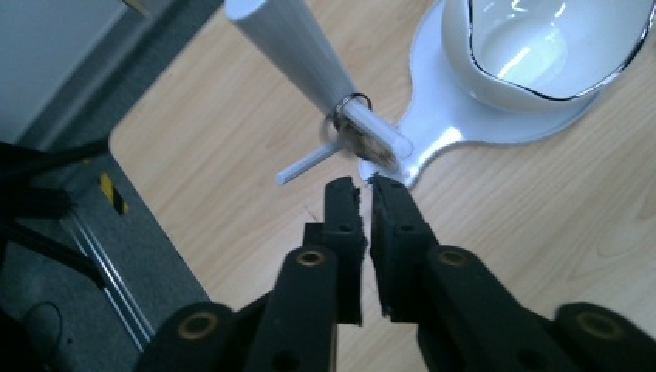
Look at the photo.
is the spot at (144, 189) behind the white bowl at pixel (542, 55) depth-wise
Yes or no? Yes
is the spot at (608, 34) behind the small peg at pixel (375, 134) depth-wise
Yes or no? Yes
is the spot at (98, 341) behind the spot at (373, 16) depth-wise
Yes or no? Yes
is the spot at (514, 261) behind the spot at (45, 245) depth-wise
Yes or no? No
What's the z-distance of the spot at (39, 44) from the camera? Approximately 120.9 centimetres
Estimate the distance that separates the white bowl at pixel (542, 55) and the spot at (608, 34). Approximately 4.8 centimetres
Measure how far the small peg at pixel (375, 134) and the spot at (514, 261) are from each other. Approximately 23.6 centimetres
